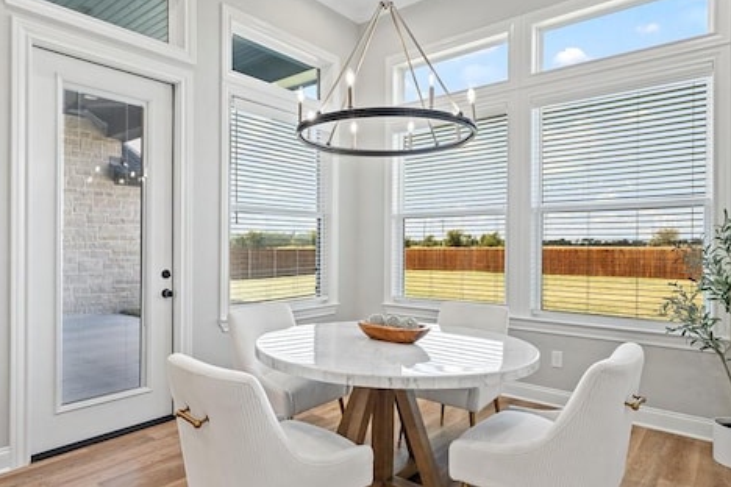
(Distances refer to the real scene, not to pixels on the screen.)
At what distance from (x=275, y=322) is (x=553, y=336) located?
2.06 metres

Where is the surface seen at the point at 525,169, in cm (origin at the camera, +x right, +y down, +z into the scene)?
(123, -57, 370)

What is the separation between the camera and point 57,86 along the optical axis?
273 cm

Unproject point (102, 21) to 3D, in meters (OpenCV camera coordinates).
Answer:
(-1.57, -1.32, 2.87)

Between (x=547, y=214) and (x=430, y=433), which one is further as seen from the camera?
(x=547, y=214)

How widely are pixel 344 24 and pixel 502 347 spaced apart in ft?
11.8

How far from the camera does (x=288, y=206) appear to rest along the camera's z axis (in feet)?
13.6

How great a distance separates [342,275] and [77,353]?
231 cm

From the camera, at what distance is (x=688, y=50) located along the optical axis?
3029mm

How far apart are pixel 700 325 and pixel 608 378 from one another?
1712 mm

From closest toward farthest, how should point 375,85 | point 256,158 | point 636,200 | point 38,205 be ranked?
point 38,205 → point 636,200 → point 256,158 → point 375,85

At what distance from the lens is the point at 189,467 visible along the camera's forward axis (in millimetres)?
1579

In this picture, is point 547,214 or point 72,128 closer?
point 72,128

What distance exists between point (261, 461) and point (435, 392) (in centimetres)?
138

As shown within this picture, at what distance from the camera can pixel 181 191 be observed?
10.7 ft

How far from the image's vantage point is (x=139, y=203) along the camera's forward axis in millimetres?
3121

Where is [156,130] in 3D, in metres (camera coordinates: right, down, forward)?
(-1.38, -0.75, 3.19)

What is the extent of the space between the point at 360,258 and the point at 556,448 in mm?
3286

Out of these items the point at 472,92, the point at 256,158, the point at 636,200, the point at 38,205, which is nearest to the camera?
the point at 472,92

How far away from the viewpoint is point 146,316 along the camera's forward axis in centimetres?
313

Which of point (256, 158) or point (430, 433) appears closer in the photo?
point (430, 433)

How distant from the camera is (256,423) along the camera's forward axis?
1.38m

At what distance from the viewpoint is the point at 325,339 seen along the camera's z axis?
7.57 ft
